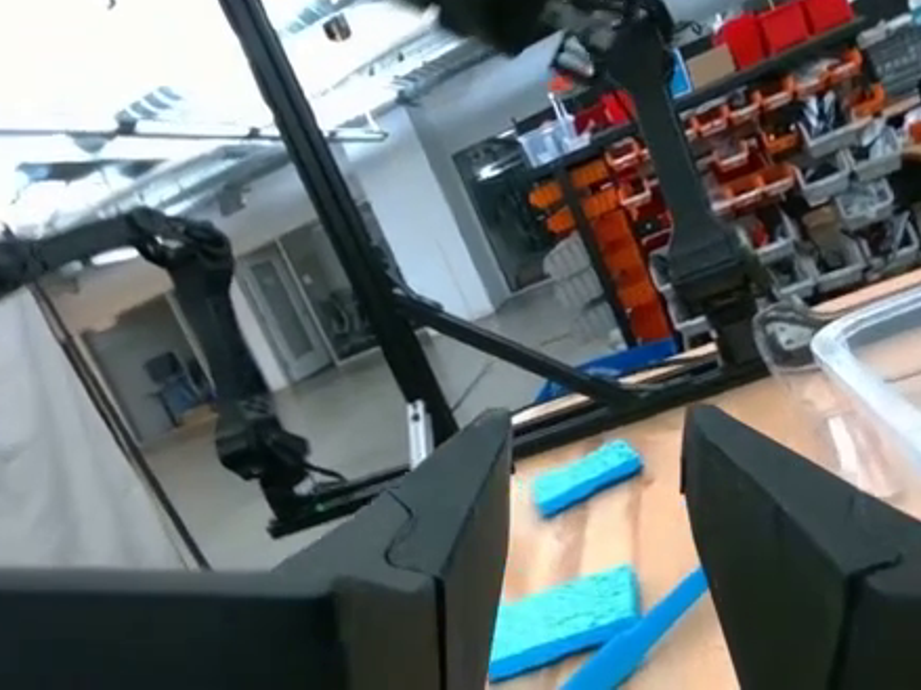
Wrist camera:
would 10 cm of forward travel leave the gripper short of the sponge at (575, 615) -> Yes.
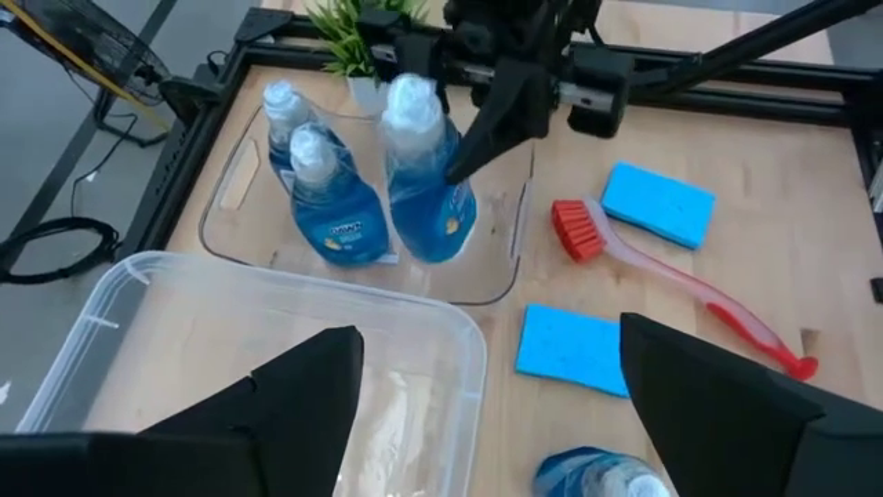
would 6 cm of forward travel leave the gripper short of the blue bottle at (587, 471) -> Yes.
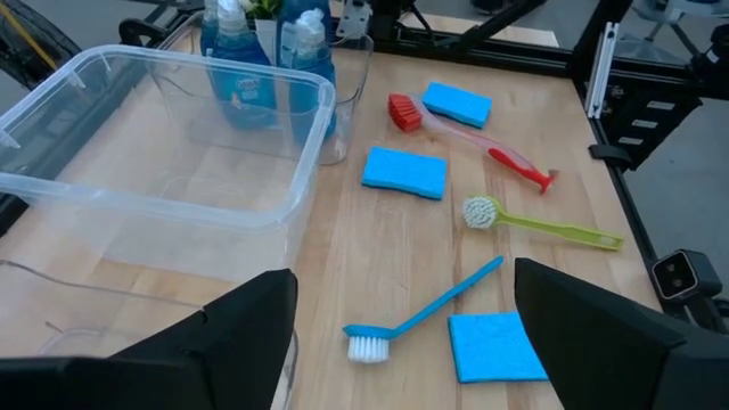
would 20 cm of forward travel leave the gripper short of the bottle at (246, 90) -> Yes.
